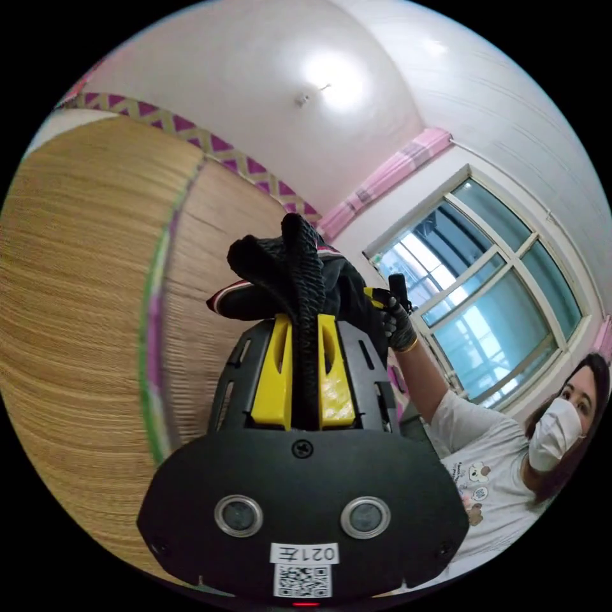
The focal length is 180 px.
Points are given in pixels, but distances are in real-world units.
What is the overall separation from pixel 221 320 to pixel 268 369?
1.080 feet

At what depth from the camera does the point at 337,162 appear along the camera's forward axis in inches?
64.17

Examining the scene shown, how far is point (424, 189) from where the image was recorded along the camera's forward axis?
1.54 m

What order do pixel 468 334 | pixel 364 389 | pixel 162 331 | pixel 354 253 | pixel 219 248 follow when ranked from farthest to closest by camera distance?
pixel 354 253 > pixel 468 334 > pixel 219 248 > pixel 162 331 > pixel 364 389

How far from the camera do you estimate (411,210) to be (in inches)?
64.70

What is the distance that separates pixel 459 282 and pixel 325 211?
182.2cm

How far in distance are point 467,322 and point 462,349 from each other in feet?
0.85

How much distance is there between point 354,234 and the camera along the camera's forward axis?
203.4 cm

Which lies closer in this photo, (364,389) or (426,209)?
(364,389)

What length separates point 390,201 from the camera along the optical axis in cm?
180.4

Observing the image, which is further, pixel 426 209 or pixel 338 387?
pixel 426 209

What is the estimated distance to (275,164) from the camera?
149.6 cm

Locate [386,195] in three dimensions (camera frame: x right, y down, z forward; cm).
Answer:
(95.5, -142.7, 184.4)

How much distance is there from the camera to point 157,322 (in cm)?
24.3

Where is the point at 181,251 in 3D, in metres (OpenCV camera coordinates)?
(-0.319, -0.147, 0.366)

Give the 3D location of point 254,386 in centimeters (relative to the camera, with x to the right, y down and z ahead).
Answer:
(-2.4, 3.3, 7.1)

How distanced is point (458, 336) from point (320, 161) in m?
2.31

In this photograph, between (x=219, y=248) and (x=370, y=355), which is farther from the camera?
(x=219, y=248)

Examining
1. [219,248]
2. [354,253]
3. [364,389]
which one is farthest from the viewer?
[354,253]

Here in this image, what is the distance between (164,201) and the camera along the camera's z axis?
379 mm

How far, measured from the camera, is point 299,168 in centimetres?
161.5

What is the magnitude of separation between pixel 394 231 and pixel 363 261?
21.55 inches

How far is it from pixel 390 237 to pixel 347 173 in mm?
947
